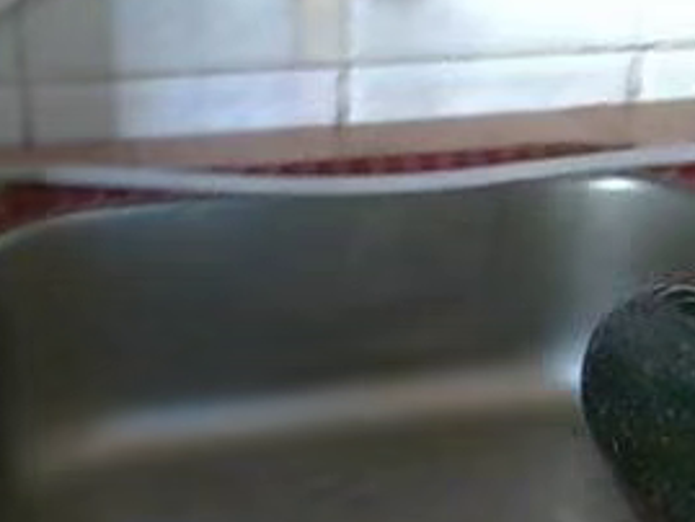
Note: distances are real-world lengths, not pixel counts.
Operator: What's the as-the-crow-flies distance from pixel (611, 236) to pixel (313, 223)?
Robot: About 165 mm.
Operator: Work out how far pixel (205, 422) is from pixel (153, 184).
Robot: About 139 mm.
Operator: Tell me how far into the scene pixel (153, 184) sits, measured from the camera.
Robot: About 533 mm.
